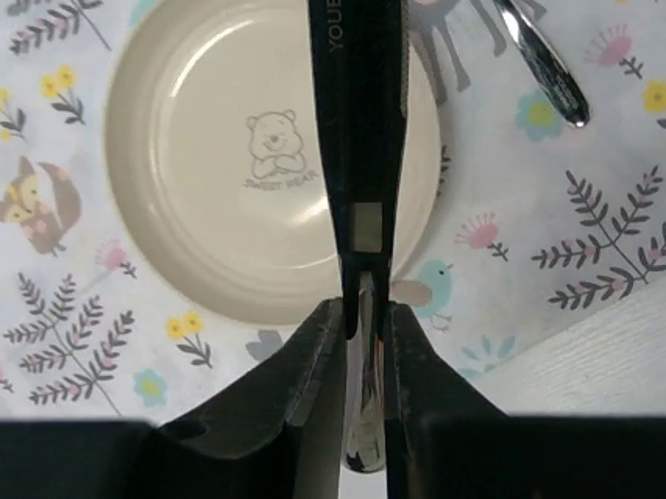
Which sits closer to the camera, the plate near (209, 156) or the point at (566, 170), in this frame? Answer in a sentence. That would be the point at (566, 170).
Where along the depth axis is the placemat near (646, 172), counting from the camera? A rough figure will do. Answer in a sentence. Its depth is about 29 centimetres.
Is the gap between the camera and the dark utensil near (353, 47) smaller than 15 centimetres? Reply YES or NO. YES
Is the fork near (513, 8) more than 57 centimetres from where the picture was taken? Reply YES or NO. NO
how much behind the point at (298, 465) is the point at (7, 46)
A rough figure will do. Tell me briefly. 33 centimetres more distance.
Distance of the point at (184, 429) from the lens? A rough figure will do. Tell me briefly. About 7 centimetres.
